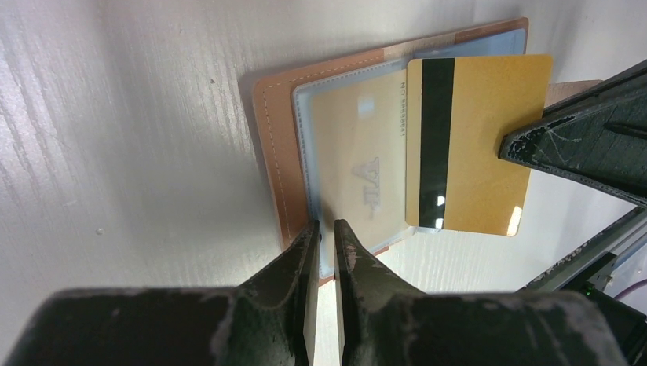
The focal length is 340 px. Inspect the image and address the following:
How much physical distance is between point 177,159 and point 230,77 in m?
0.033

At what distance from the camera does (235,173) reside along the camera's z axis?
0.415 ft

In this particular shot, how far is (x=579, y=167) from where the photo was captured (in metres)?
0.130

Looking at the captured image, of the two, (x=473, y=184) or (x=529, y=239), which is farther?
(x=529, y=239)

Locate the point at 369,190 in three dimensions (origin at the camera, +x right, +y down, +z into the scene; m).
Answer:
(0.021, 0.003, 0.157)

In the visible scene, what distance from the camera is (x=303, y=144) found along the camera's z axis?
0.429 feet

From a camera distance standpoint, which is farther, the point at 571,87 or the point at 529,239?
the point at 529,239

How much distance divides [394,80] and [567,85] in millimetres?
114

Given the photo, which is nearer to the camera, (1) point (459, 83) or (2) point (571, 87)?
(1) point (459, 83)

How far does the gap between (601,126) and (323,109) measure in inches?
4.06

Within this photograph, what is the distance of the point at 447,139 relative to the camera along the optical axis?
0.150 metres

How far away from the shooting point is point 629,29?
0.248 meters

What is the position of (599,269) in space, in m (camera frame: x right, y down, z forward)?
(0.351, 0.109, 0.418)

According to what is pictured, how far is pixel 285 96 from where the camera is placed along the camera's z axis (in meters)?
0.121

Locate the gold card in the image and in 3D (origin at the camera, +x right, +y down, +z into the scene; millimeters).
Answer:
(487, 151), at (72, -14, 147)

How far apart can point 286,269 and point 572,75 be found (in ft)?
0.822

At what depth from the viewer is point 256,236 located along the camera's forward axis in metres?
0.141

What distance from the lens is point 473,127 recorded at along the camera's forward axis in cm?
14.4
